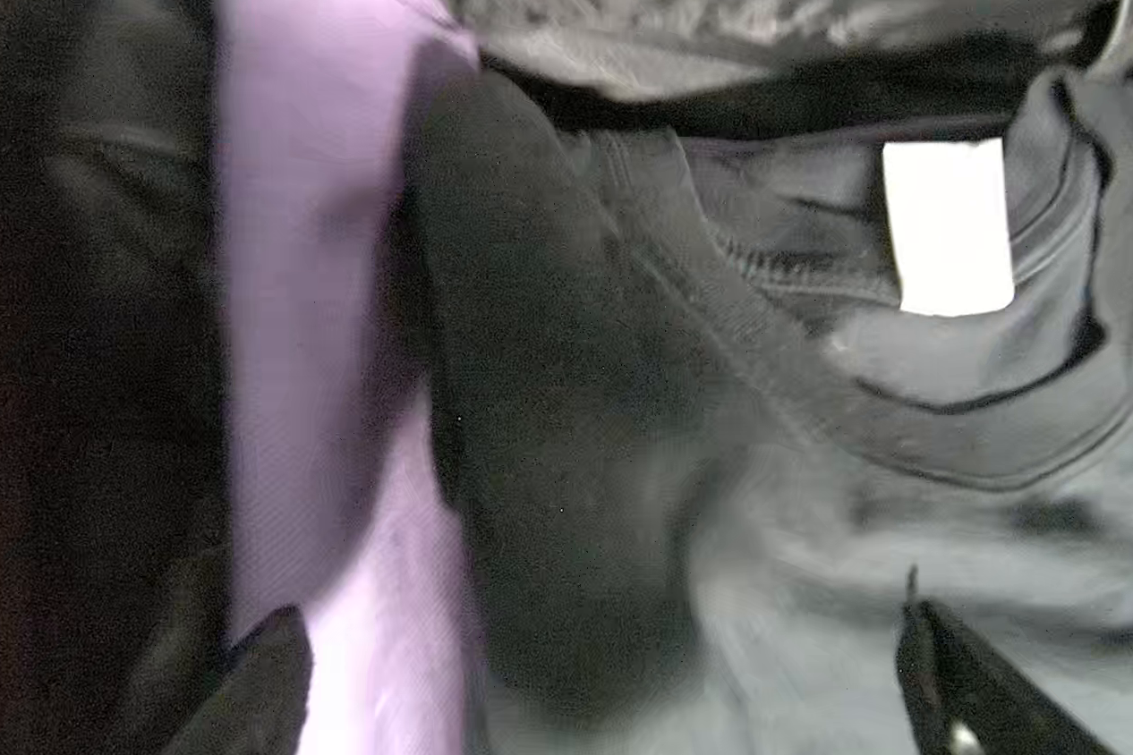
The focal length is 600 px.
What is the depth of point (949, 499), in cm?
14.6
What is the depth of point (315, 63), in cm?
12.4
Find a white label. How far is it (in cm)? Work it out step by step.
Location: (941, 175)
Edge pixels: (941, 142), (956, 316)
Span in pixels = √((956 − 941)² + (316 − 142)²) = 175 px
True span ≈ 4.7 cm
Depth = focal length × true span ÷ span in pixels = 600 × 4.7 ÷ 175 = 16.1 cm
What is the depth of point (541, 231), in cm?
13.1
